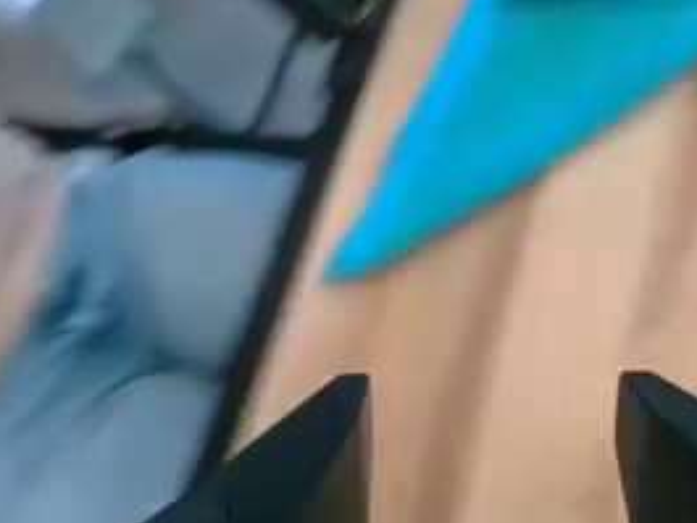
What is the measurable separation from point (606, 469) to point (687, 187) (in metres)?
0.072

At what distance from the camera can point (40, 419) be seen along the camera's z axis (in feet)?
1.902

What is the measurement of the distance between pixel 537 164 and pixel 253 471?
0.177m

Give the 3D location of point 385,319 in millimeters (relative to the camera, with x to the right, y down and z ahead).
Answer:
(12, 17, 254)

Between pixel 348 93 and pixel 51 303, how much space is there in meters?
0.374

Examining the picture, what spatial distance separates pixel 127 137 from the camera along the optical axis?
76.2 centimetres

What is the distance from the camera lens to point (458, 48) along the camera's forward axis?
11.25 inches

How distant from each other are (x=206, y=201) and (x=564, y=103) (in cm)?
42.3

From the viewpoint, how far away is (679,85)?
0.714ft

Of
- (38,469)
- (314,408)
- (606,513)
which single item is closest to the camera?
(314,408)

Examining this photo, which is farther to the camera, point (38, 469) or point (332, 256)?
point (38, 469)

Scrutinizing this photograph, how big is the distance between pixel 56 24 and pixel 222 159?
0.511 feet

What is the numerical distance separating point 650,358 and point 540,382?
1.08 inches

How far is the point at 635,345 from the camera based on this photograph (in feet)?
0.621

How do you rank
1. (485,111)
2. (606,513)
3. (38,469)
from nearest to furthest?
(606,513), (485,111), (38,469)

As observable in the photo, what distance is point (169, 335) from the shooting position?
631 millimetres

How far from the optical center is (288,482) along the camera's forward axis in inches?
2.96

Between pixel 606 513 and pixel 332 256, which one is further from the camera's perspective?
pixel 332 256

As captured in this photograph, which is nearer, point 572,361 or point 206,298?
point 572,361

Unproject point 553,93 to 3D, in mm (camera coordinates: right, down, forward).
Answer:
(61, -49, 246)

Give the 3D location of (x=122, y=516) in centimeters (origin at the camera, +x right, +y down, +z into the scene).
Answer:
(-14.0, 16.0, 54.3)

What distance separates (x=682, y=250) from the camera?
193 mm

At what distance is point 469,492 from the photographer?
0.196m
